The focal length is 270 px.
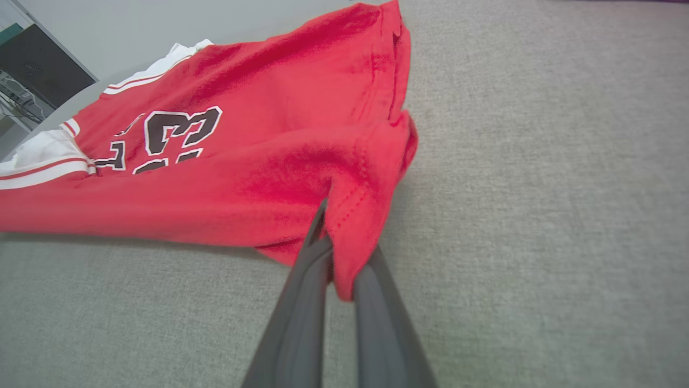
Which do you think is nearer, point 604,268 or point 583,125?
point 604,268

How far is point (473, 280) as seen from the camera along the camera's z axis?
0.11 meters

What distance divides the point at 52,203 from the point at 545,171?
33.5cm

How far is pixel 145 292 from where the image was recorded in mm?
153

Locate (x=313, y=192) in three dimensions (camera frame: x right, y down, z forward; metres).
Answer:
(-0.014, 0.001, 0.127)

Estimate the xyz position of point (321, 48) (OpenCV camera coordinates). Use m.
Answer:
(-0.018, -0.119, 0.218)

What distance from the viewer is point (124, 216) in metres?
0.17

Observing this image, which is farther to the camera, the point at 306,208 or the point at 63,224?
the point at 63,224

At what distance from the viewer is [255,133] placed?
18.8cm

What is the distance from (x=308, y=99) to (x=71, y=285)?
0.687 ft

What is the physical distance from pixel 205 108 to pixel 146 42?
817 mm

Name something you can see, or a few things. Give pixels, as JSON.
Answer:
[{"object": "cloth", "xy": [352, 236]}]

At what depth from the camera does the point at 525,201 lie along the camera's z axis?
12.0 cm

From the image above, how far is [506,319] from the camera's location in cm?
9.9

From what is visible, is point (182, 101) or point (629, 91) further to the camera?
point (182, 101)

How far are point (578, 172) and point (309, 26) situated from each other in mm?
208

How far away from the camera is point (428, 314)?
107 millimetres

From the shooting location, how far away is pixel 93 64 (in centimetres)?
87.8
